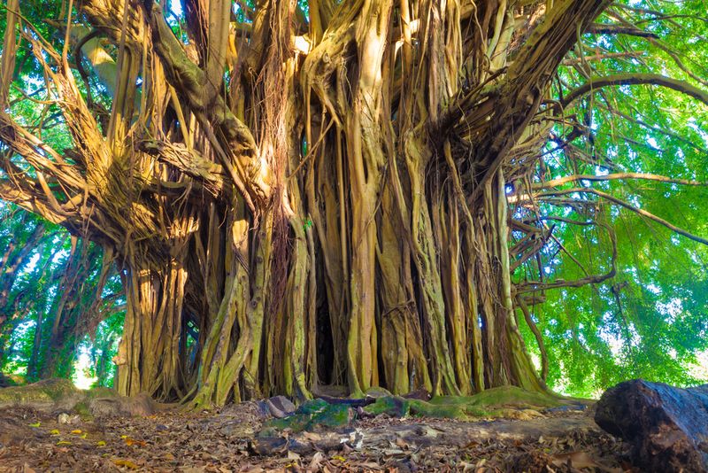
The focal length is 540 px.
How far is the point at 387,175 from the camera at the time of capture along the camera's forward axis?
4184 mm

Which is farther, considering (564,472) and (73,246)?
(73,246)

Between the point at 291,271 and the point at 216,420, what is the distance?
1328 mm

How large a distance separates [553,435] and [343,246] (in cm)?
240

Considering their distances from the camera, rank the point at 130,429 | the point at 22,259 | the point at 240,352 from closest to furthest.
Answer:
the point at 130,429 → the point at 240,352 → the point at 22,259

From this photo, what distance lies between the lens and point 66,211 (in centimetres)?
436

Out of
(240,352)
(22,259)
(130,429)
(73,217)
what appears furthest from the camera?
(22,259)

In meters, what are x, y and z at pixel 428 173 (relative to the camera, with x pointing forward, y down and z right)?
(4.34, -0.51, 0.61)

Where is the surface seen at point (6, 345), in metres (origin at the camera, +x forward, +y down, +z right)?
(8.74, 1.77, -5.66)

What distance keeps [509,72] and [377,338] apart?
207 centimetres

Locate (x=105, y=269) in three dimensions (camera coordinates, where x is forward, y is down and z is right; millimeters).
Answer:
(4691, 290, -2171)

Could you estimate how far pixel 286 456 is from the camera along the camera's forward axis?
1831 mm

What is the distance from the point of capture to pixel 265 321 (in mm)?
3990

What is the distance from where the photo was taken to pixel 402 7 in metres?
4.48

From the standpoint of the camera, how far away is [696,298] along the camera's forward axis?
7.32m

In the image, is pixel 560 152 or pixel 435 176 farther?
pixel 560 152

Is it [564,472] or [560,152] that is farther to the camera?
[560,152]

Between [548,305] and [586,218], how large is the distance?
2554 mm

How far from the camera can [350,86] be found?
447 centimetres

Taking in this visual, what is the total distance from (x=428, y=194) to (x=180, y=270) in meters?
2.25

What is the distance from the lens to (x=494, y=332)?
164 inches

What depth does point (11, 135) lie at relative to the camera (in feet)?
12.7

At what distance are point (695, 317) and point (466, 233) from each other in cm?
560
